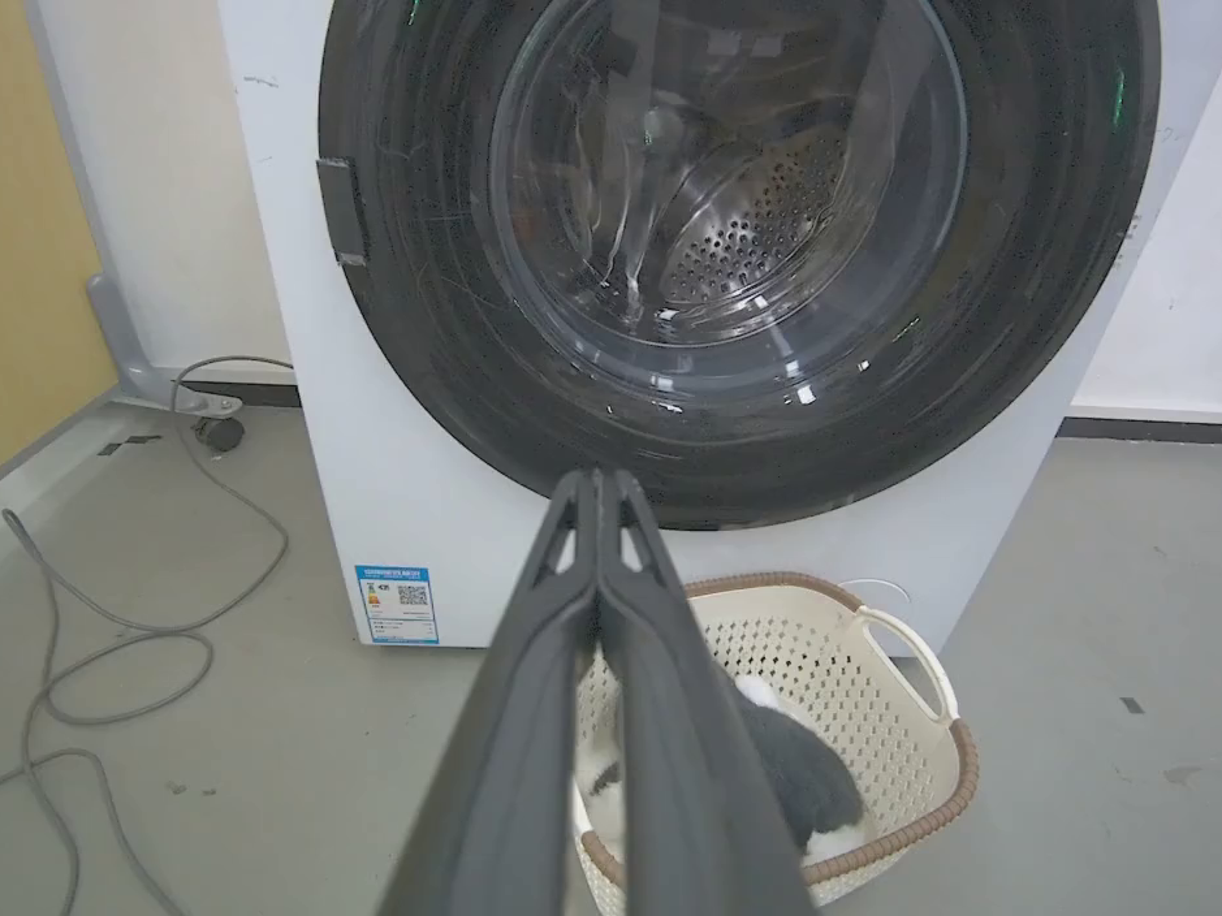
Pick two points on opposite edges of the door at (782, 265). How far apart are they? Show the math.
True size ≈ 49.3 cm
Endpoints: (342, 265), (1109, 265)
Size in pixels = 1109 − 342 = 767 px
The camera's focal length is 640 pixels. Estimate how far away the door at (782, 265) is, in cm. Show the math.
Depth = focal length × true size ÷ size in pixels = 640 × 49.3 ÷ 767 = 41.1 cm
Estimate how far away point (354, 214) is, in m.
0.386
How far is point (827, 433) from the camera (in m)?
0.486
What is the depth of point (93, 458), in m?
0.982
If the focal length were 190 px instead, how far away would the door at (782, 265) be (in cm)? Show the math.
Depth = focal length × true size ÷ size in pixels = 190 × 49.3 ÷ 767 = 12.2 cm
